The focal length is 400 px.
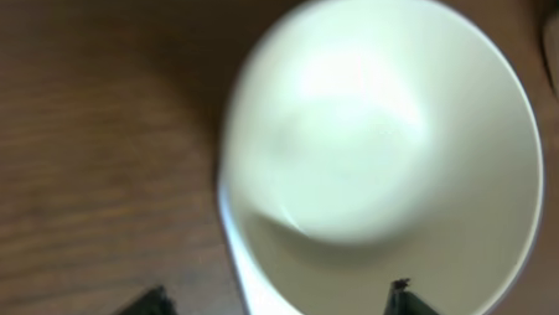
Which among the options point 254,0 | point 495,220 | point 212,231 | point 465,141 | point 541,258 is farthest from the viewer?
point 541,258

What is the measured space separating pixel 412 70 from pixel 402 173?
0.07m

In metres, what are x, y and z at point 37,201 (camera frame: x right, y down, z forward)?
(-0.144, 0.026, 0.238)

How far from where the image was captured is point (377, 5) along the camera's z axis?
19.7 centimetres

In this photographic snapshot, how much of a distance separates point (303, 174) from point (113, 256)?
127mm

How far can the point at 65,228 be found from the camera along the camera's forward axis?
240 millimetres

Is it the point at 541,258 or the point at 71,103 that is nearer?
the point at 71,103

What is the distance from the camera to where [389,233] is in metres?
0.25

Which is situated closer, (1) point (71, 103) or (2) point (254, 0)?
(1) point (71, 103)

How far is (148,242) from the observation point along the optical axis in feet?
0.83

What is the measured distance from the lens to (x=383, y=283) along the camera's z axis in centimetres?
22.6

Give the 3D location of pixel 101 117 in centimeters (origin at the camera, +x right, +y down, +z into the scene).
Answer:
(-11.1, -2.5, 25.2)

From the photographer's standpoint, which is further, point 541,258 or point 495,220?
point 541,258

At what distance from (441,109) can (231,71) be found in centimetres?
13.8

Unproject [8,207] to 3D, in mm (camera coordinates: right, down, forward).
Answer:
(-159, 29, 233)

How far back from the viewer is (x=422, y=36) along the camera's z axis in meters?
0.21

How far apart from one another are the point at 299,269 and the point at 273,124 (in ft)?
0.27

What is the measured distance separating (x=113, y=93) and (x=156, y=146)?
0.140 ft

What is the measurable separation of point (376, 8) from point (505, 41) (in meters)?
0.20

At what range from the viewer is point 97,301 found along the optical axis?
24.0cm

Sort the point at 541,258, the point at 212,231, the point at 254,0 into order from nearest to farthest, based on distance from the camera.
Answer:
the point at 212,231 < the point at 254,0 < the point at 541,258

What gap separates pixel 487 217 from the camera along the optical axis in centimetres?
22.2

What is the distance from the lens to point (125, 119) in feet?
0.84
